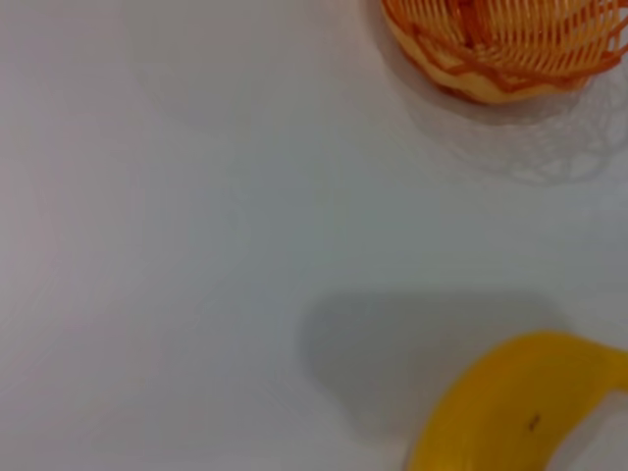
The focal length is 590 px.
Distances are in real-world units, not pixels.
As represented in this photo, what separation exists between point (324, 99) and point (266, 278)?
8.6 cm

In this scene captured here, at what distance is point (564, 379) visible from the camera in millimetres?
201

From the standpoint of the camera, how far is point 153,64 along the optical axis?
0.251 m

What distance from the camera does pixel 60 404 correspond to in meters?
0.192

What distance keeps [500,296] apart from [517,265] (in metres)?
0.016

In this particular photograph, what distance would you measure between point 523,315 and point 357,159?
8.9 cm

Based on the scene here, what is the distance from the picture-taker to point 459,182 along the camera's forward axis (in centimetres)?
24.7

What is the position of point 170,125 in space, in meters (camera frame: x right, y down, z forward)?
(-0.060, -0.045, 0.240)

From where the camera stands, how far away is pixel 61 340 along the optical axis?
0.657ft

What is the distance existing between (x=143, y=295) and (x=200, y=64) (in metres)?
0.105

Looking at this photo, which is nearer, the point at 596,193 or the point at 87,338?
the point at 87,338

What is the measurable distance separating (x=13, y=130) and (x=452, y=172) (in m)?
0.174

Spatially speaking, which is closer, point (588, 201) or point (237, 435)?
point (237, 435)

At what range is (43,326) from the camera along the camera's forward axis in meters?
0.201

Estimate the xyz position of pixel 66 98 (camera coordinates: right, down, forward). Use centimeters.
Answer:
(-10.1, -5.5, 23.9)

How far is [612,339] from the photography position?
0.747 ft

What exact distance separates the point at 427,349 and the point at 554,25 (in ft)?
0.528

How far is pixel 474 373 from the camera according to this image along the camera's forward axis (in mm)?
207

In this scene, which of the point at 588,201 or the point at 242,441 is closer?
the point at 242,441

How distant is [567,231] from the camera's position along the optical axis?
0.244 meters

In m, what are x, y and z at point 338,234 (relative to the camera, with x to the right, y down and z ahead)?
(0.007, -0.001, 0.230)
